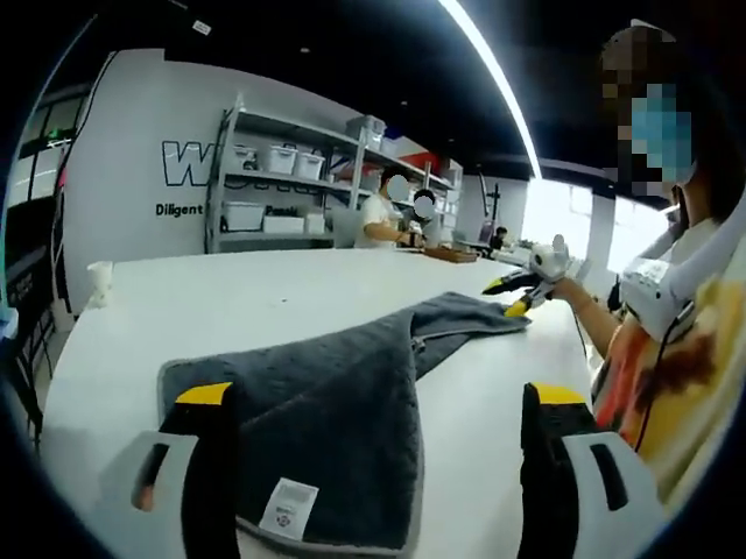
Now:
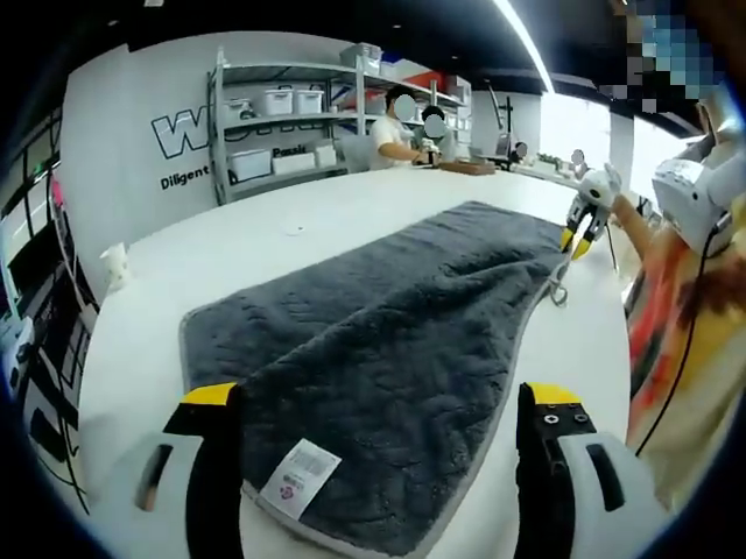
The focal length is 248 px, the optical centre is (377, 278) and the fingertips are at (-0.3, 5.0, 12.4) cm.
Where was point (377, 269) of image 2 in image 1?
[354, 356]
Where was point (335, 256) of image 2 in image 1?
[316, 337]
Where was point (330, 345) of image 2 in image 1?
[304, 408]
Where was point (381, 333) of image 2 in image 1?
[352, 404]
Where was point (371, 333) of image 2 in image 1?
[342, 403]
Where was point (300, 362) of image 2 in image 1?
[275, 420]
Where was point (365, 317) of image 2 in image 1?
[338, 391]
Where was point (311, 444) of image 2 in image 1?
[291, 481]
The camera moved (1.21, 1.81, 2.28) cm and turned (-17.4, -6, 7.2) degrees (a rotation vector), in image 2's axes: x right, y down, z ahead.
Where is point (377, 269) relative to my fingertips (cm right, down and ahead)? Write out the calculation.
Match in image 1: (354, 356)
Lens distortion: too large to triangulate
Depth by eye ≈ 33.1 cm
Right of the camera = (x − centre x) × depth ÷ focal length = (377 − 377) × 33.1 ÷ 248 = 0.0 cm
Down from the camera = (y − centre y) × depth ÷ focal length = (269 − 278) × 33.1 ÷ 248 = -1.2 cm
From the fingertips = (right, down, depth) − fingertips = (0.0, -1.2, 33.1) − (-0.3, 5.0, 12.4) = (0.3, -6.2, 20.7) cm
Is that point where the fingertips would close? no
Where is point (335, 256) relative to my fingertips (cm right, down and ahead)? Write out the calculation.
Match in image 1: (316, 337)
Lens distortion: too large to triangulate
Depth by eye ≈ 36.6 cm
Right of the camera ≈ -6.4 cm
Down from the camera ≈ -3.2 cm
From the fingertips = (right, down, depth) − fingertips = (-6.4, -3.2, 36.6) − (-0.3, 5.0, 12.4) = (-6.1, -8.2, 24.2) cm
Is that point where the fingertips would close? no
